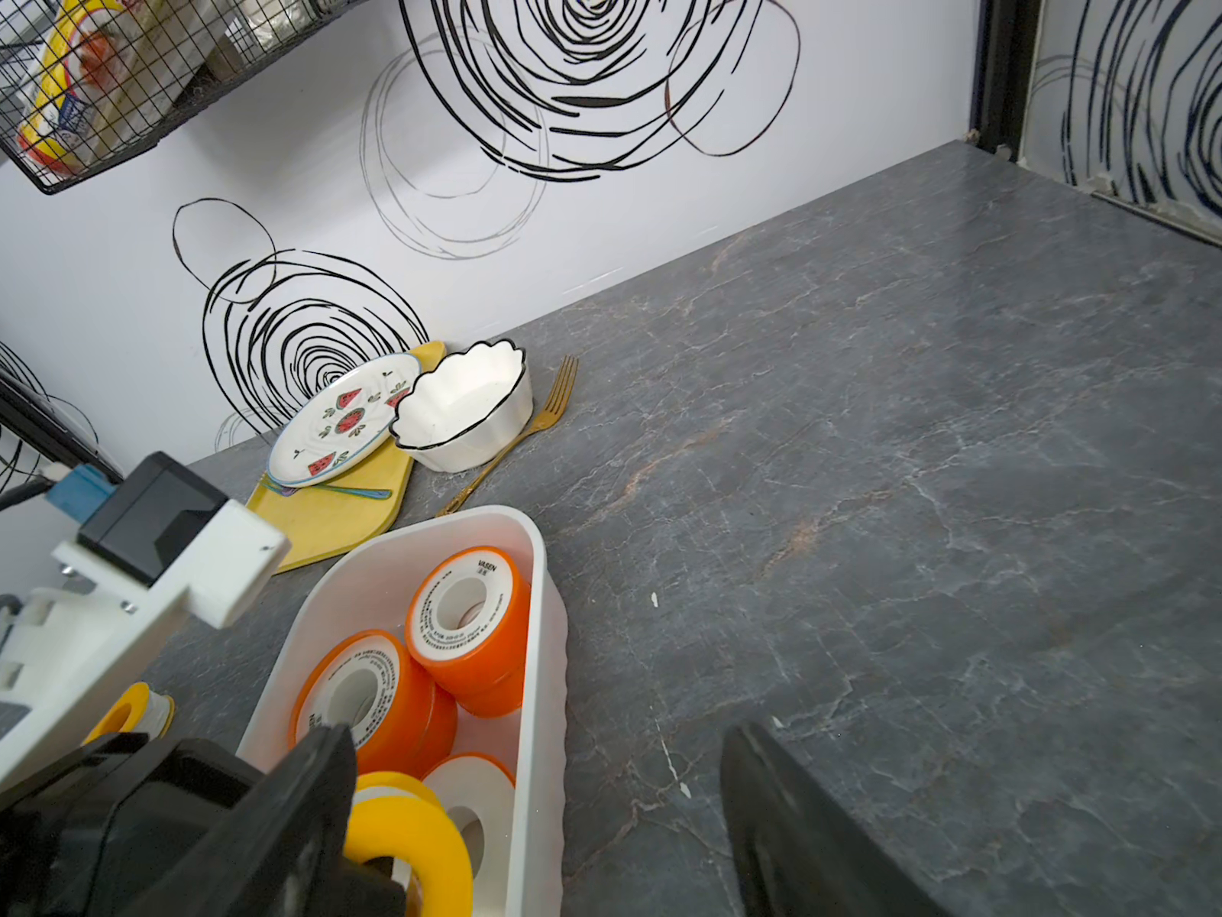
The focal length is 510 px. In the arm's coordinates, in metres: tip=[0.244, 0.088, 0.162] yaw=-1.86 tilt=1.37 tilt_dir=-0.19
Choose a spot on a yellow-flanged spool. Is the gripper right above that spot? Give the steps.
Yellow-flanged spool: pixel (408, 853)
Going straight down, the gripper lands: below the image
Gap right in the image: about -0.077 m
Gap up in the image: about 0.009 m
Image right, in the arm's axes = (cos(yaw), sin(yaw)) = (cos(-1.86), sin(-1.86)) = (-0.285, -0.958)
Image up, in the arm's axes = (-sin(yaw), cos(yaw)) = (0.958, -0.285)
Move = gap right * image right + gap up * image up = -0.077 * (-0.285, -0.958) + 0.009 * (0.958, -0.285) = (0.031, 0.071) m
Goal = tip + move = (0.244, 0.088) + (0.031, 0.071) = (0.275, 0.159) m
Distance to move = sqrt(0.031^2 + 0.071^2) = 0.077 m
Lined up (within 0.02 m)? 0.077 >= 0.02, so no
